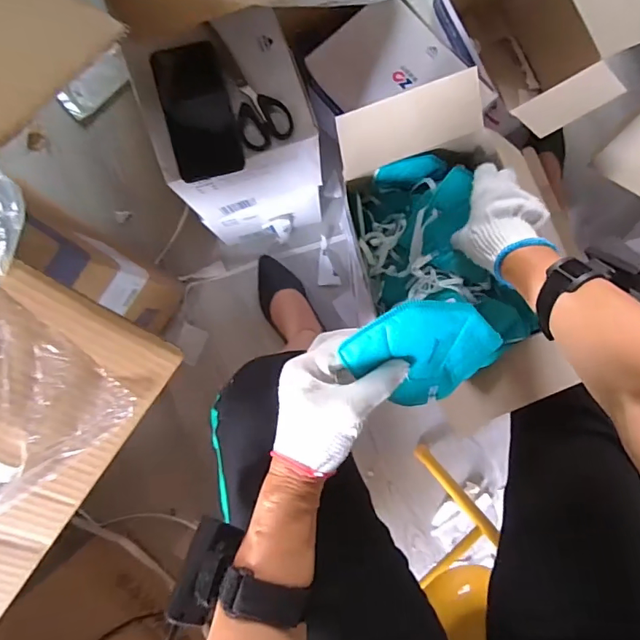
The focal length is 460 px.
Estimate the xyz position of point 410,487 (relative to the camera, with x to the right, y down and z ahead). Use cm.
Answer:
(17.9, 32.6, 88.7)

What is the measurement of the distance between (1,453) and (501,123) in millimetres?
842

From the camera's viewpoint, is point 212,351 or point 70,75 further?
point 212,351

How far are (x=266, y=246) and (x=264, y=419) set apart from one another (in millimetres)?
576

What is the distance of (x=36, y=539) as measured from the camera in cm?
40.2

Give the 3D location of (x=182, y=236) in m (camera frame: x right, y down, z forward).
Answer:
(-0.264, -0.164, 0.923)

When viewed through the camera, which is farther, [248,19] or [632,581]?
[248,19]

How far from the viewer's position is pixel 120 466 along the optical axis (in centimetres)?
86.2

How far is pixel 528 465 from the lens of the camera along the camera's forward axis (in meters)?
0.519

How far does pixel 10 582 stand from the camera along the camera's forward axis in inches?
15.88

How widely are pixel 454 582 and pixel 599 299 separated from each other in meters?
0.374

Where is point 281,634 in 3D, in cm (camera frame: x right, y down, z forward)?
(-2.5, 21.0, 31.4)

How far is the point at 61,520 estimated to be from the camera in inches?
16.07

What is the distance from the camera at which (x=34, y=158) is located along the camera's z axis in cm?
93.7

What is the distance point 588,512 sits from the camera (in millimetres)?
446

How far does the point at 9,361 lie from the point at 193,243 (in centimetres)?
59.3

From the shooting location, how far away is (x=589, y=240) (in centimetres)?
99.1

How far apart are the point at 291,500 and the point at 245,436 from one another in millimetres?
83

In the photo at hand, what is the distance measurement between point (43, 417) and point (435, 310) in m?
0.319

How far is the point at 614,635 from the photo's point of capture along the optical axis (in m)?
0.400

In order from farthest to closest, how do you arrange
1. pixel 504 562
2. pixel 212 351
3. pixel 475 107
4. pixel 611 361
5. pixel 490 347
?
1. pixel 212 351
2. pixel 475 107
3. pixel 504 562
4. pixel 490 347
5. pixel 611 361

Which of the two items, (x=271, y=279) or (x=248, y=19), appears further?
(x=271, y=279)

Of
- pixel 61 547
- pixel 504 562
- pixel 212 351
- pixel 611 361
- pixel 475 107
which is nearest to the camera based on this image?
pixel 611 361
